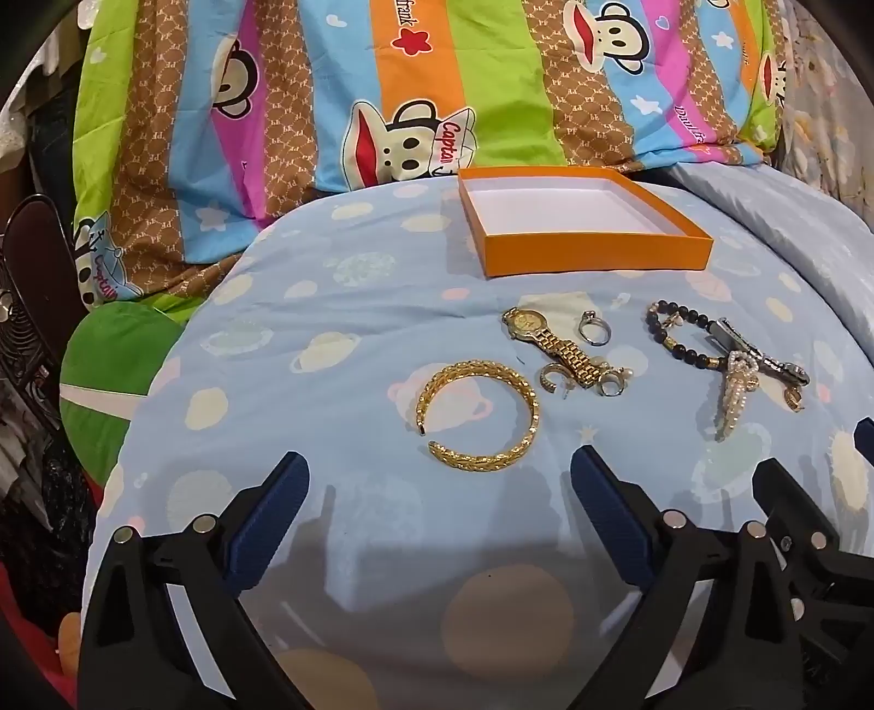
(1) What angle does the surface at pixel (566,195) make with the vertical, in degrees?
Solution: 87
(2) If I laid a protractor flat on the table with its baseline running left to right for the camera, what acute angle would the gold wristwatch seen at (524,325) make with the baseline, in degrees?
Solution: 63
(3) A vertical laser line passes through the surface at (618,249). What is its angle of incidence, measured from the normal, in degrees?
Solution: 88
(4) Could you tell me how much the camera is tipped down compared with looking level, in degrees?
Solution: 45
